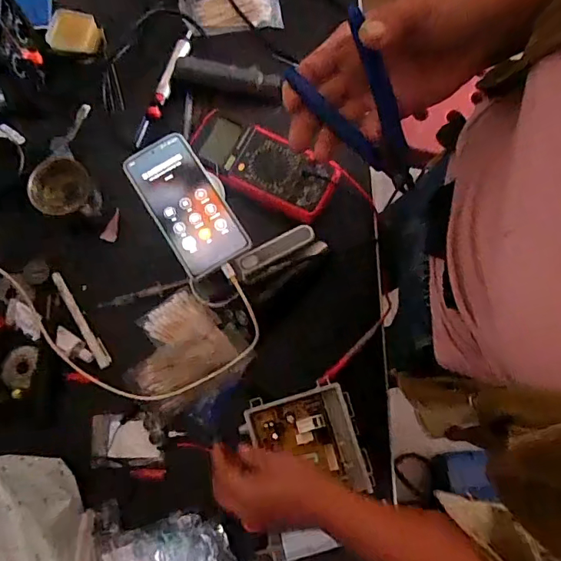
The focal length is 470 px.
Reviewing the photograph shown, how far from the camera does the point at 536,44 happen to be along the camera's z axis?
9.71 inches

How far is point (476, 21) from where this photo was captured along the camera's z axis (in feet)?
0.95

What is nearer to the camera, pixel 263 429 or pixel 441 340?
pixel 441 340

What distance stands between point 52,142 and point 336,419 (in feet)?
1.53

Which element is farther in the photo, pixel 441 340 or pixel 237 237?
pixel 237 237

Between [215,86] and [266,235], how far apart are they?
0.21m

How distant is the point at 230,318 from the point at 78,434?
0.701 ft

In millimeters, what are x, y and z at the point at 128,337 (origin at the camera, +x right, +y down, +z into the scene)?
(-179, 68, 560)

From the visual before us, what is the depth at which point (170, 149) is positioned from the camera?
1.779 ft

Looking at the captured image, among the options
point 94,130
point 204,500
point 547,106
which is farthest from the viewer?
point 94,130

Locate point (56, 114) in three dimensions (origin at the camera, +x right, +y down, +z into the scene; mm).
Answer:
(-285, -211, 603)

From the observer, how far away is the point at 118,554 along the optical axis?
465 mm

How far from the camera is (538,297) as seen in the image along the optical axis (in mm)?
234

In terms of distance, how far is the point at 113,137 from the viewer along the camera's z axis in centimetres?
63.6

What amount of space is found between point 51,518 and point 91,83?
519mm

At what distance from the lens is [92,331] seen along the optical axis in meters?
0.56

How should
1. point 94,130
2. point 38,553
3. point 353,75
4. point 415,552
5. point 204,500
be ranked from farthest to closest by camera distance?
1. point 94,130
2. point 204,500
3. point 38,553
4. point 415,552
5. point 353,75

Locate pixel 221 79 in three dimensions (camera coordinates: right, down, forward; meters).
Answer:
(-0.077, -0.262, 0.617)

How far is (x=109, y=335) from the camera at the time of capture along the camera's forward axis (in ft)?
1.84

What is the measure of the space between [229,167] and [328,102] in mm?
273

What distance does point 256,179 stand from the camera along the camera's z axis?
0.58 metres

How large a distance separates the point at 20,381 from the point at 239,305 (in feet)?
0.87

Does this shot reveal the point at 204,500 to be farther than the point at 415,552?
Yes
